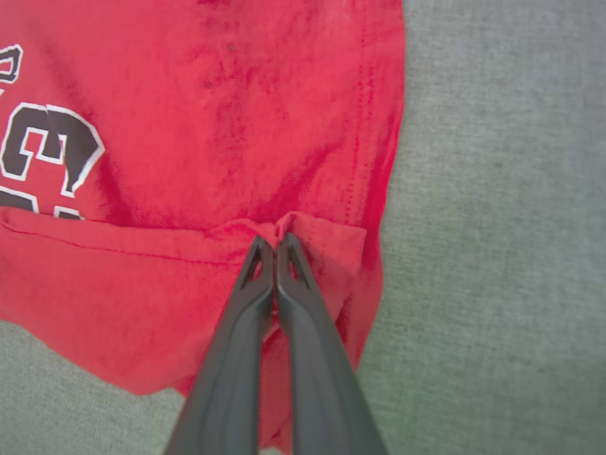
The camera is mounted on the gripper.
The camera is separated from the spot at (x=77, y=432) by 14 cm.
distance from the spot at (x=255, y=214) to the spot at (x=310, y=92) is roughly 6 cm
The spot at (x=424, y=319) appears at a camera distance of 12 cm.
